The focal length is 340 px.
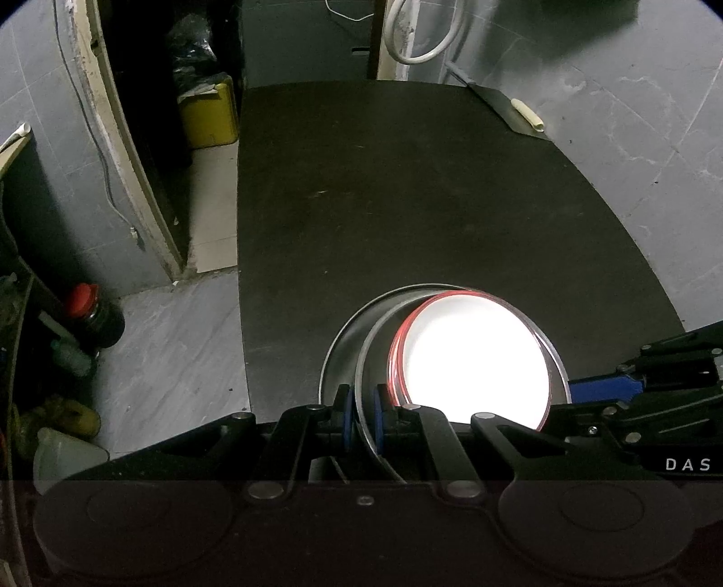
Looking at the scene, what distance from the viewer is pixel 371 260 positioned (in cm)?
27.5

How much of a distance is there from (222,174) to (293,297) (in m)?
1.475

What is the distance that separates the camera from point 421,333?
0.519 feet

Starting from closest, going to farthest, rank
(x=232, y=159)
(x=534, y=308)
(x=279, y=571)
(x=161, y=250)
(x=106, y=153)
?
(x=279, y=571), (x=534, y=308), (x=106, y=153), (x=161, y=250), (x=232, y=159)

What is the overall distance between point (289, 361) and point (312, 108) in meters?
0.371

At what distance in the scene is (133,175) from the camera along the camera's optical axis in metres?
0.701

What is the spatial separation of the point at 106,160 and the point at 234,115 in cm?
99.2

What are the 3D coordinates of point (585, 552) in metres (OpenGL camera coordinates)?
(0.035, -0.039, -0.035)

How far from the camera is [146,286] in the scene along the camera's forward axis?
3.481 feet

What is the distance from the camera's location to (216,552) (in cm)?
3.9

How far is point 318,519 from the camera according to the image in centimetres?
5.1

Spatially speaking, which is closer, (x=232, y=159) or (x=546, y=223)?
(x=546, y=223)

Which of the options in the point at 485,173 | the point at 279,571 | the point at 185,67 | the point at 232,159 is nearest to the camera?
the point at 279,571

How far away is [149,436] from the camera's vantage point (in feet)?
2.689

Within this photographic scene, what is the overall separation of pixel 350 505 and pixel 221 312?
1.132 metres

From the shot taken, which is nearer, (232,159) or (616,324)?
(616,324)

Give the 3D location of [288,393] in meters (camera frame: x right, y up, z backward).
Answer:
(-0.052, -0.055, -0.211)

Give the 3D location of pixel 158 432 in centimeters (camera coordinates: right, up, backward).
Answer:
(-63.8, -37.4, -83.3)

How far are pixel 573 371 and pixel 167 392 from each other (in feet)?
3.469

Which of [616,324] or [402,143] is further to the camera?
[402,143]

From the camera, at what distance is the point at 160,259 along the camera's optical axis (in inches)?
39.01

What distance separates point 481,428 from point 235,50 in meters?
1.809

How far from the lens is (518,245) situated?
0.306m
